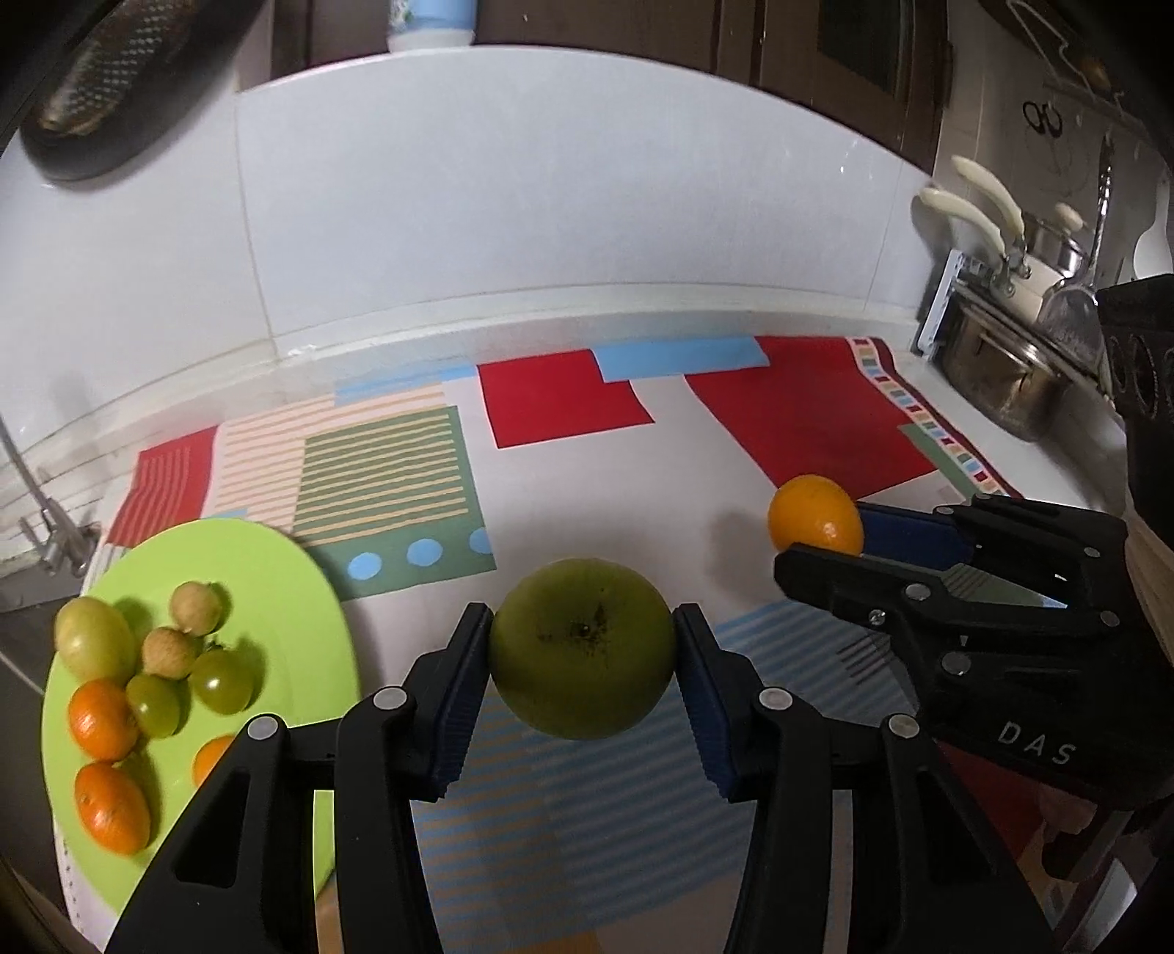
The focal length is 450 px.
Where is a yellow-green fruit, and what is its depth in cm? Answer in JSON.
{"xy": [580, 641], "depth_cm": 9.9}
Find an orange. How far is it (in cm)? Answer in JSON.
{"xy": [813, 511], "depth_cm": 12.8}
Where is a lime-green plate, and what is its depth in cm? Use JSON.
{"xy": [283, 617], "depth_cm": 16.2}
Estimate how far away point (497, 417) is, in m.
0.287
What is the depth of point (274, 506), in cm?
22.4
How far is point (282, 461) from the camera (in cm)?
24.8
